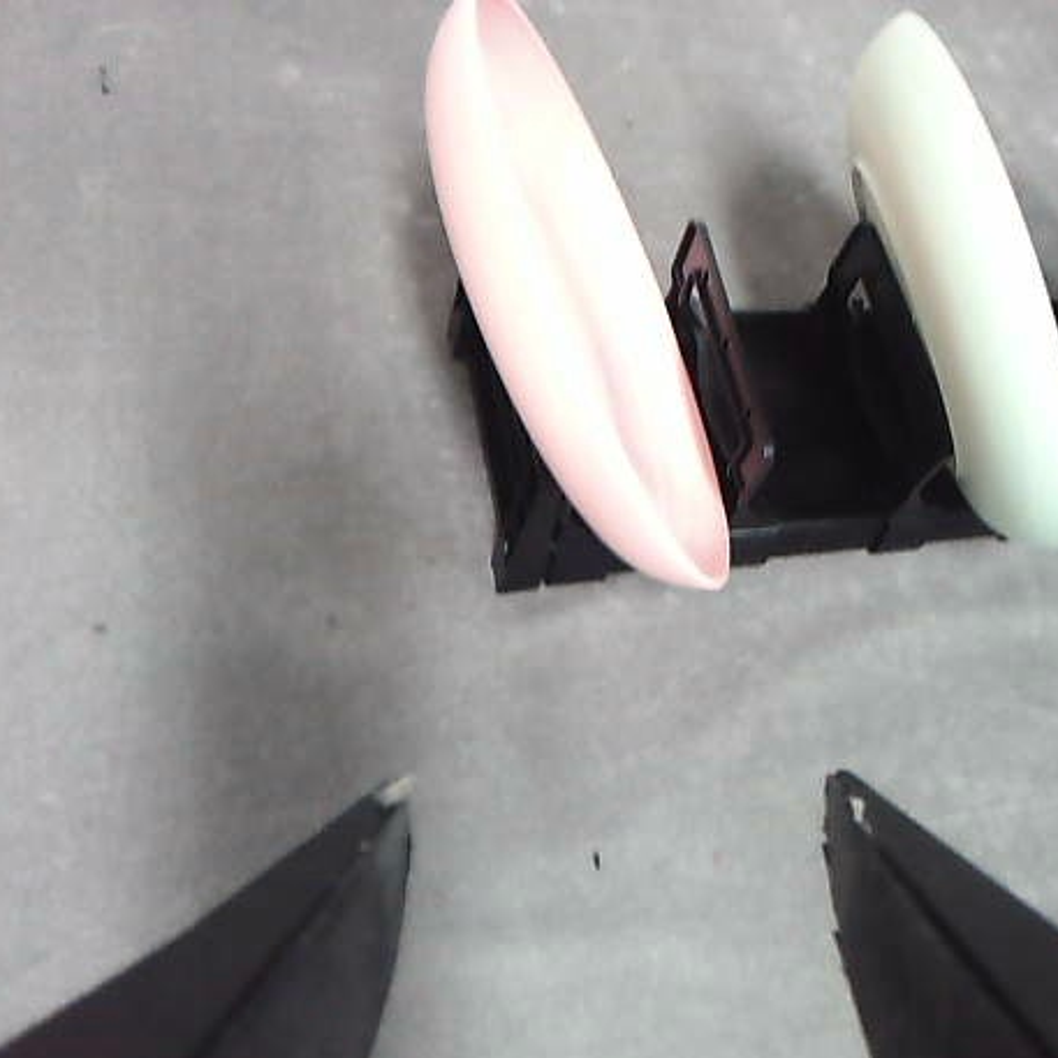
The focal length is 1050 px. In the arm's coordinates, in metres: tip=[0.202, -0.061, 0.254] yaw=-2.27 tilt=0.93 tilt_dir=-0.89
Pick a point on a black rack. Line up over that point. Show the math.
Black rack: at (820, 399)
Going straight down, the gripper lands at: (442, 1052)
Gap right in the picture ≈ 0.140 m
Gap up in the picture ≈ 0.258 m
Picture right, in the arm's axes = (cos(yaw), sin(yaw)) = (cos(-2.27), sin(-2.27)) = (-0.644, -0.765)
Picture up, in the arm's axes = (-sin(yaw), cos(yaw)) = (0.765, -0.644)
Move = gap right * picture right + gap up * picture up = 0.140 * (-0.644, -0.765) + 0.258 * (0.765, -0.644) = (0.107, -0.273) m
Goal = tip + move = (0.202, -0.061) + (0.107, -0.273) = (0.309, -0.334) m
Length of the move = sqrt(0.107^2 + (-0.273)^2) = 0.293 m
Lined up already (within 0.02 m)? 0.293 >= 0.02, so no
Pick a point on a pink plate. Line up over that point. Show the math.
Pink plate: at (568, 221)
Going straight down, the gripper lands at: (442, 1052)
Gap right in the picture ≈ 0.012 m
Gap up in the picture ≈ 0.243 m
Picture right, in the arm's axes = (cos(yaw), sin(yaw)) = (cos(-2.27), sin(-2.27)) = (-0.644, -0.765)
Picture up, in the arm's axes = (-sin(yaw), cos(yaw)) = (0.765, -0.644)
Move = gap right * picture right + gap up * picture up = 0.012 * (-0.644, -0.765) + 0.243 * (0.765, -0.644) = (0.178, -0.166) m
Goal = tip + move = (0.202, -0.061) + (0.178, -0.166) = (0.380, -0.227) m
Length of the move = sqrt(0.178^2 + (-0.166)^2) = 0.243 m
Lined up already (within 0.02 m)? 0.243 >= 0.02, so no
